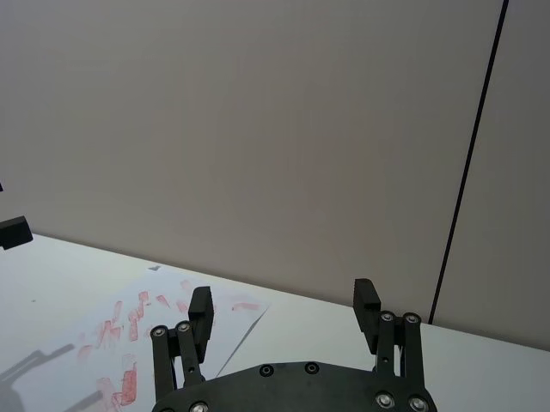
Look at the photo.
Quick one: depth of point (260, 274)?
About 49.7 centimeters.
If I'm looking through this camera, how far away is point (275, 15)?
Roughly 35.3 centimeters from the viewpoint.
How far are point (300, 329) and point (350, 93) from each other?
I'd say 28.4 centimeters.
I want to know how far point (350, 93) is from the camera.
Somewhere near 35.8 centimeters.
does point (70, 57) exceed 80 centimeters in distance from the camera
no
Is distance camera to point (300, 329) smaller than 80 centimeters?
yes
